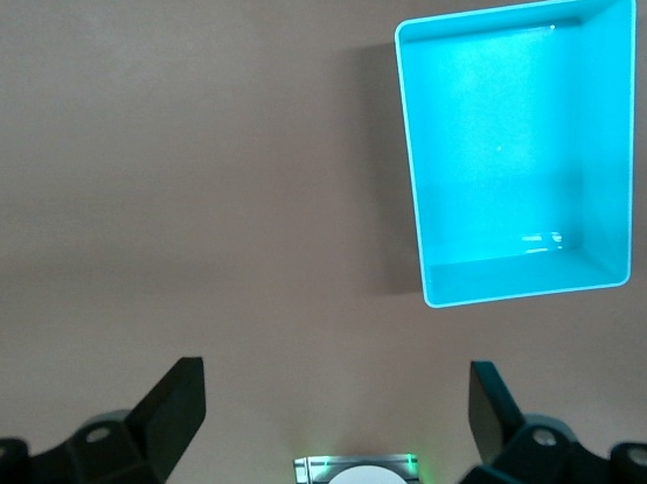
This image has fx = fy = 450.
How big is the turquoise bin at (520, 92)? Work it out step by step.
Physical size ≈ 32.1 cm
Opposite edges: (513, 6), (545, 292)
Apparent size = √((545 - 513)² + (292 - 6)²) = 288 px
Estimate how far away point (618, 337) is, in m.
0.653
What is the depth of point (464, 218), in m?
0.608
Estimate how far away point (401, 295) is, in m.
0.639
